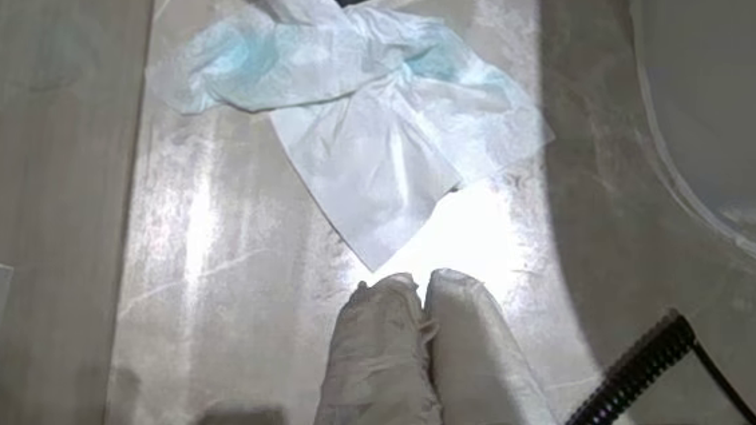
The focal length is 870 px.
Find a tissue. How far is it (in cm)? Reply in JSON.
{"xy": [404, 122], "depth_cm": 60.4}
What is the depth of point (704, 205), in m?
0.607
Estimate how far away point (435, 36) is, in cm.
60.8
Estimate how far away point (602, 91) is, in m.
0.615
